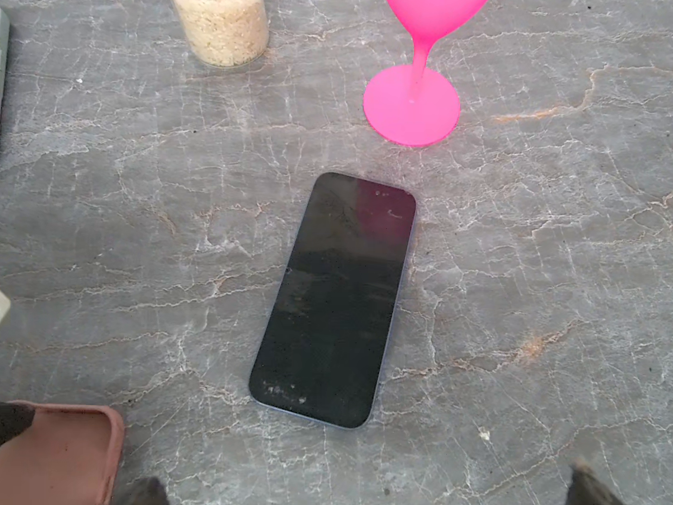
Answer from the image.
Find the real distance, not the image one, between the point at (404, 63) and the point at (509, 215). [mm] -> 148 mm
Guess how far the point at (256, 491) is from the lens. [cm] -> 20.5 cm
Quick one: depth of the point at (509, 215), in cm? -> 27.2 cm
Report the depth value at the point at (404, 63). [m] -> 0.331 m
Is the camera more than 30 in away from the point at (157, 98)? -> no
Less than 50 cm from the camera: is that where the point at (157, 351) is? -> yes
